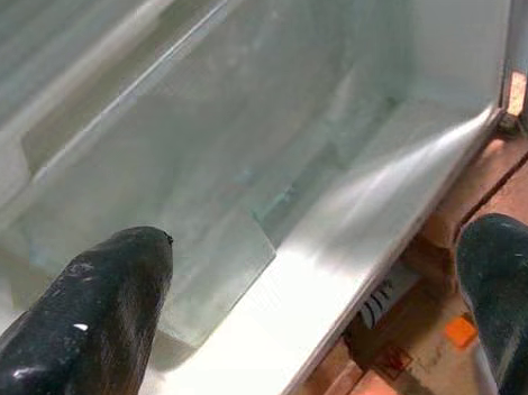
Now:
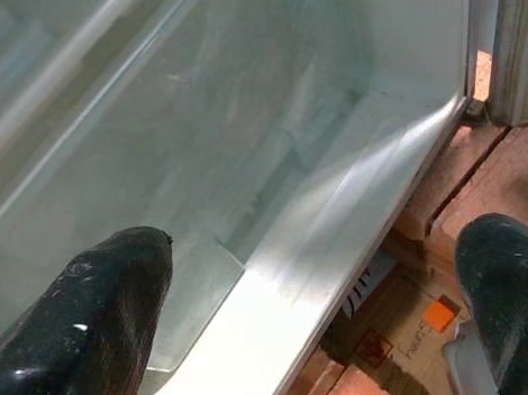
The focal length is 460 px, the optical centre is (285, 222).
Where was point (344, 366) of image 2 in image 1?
[363, 371]
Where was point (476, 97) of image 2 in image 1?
[510, 111]
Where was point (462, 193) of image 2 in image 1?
[492, 201]
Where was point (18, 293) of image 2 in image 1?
[73, 229]
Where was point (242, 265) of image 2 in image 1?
[274, 249]
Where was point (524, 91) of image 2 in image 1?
out of view
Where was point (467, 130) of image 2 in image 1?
[500, 143]
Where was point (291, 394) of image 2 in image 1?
[309, 386]
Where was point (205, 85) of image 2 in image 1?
[260, 63]
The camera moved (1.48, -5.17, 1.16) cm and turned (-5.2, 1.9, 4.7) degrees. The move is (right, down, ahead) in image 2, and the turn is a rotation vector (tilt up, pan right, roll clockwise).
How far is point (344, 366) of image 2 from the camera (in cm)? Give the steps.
In image 1: (363, 371)
Lens distortion: small
Corrected for the turn = (363, 371) rotated by (5.2, -1.9, -4.7) degrees = (356, 319)
Disparity in y = 319 - 366 = -47 px
Pixels from centre = 319 - 222 = 97 px
Depth = (focal length * move down - pixels from centre * move ahead) / disparity = (460 * (-5.17) - 97 * 1.16) / (-47) = (-2378.2 - 112.52) / (-47) = -2490.72 / (-47) = 53.0 cm
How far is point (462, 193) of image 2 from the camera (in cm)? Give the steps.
In image 1: (492, 201)
Lens distortion: small
Corrected for the turn = (492, 201) rotated by (5.2, -1.9, -4.7) degrees = (472, 143)
Disparity in y = 143 - 193 = -50 px
Pixels from centre = 143 - 222 = -79 px
Depth = (focal length * move down - pixels from centre * move ahead) / disparity = (460 * (-5.17) - (-79) * 1.16) / (-50) = (-2378.2 - (-91.64)) / (-50) = -2286.56 / (-50) = 45.7 cm
